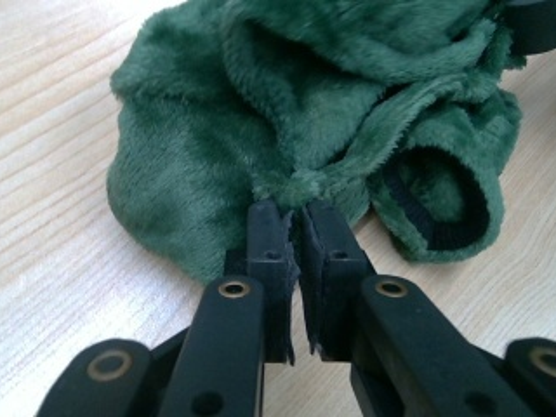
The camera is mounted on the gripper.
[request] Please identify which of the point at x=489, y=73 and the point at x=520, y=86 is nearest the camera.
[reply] The point at x=489, y=73
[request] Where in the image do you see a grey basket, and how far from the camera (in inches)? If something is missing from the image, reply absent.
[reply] absent
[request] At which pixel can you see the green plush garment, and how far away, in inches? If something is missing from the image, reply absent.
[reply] x=292, y=105, 4.8 inches
